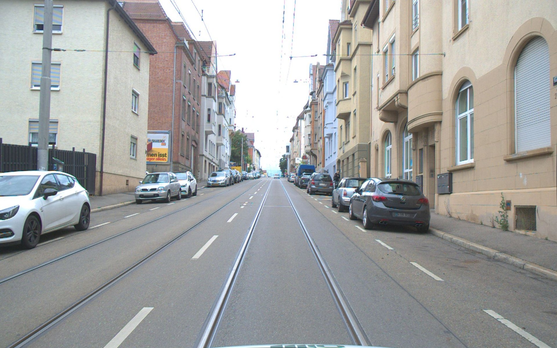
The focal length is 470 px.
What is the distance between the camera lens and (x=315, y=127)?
6801 centimetres

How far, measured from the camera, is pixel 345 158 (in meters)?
40.3

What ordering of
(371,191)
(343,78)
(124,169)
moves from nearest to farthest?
(371,191)
(124,169)
(343,78)

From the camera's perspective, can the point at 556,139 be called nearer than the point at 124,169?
Yes

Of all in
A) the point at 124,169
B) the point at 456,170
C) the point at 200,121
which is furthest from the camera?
the point at 200,121

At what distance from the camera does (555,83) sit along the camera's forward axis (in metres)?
10.4

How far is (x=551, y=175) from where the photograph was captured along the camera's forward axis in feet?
34.5

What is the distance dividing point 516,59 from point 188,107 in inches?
1513

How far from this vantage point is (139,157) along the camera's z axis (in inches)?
1208

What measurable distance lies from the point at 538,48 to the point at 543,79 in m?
0.79

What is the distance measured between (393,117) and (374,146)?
546 centimetres

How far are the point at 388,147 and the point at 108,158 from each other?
1543 cm

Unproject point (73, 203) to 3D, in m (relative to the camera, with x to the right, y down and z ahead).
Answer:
(-4.86, 0.71, 10.86)

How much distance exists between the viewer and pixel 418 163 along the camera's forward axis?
20067mm

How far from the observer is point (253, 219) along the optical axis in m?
15.3

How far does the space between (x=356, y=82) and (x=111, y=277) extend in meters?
32.4

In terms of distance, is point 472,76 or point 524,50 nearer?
point 524,50

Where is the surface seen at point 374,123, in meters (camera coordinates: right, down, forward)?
(5.69, -2.81, 29.13)

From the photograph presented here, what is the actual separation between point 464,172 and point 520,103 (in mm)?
3472

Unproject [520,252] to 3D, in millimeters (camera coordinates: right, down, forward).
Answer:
(4683, 1524, 9258)

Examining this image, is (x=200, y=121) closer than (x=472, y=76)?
No

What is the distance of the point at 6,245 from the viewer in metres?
8.32

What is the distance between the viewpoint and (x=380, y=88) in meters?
24.0
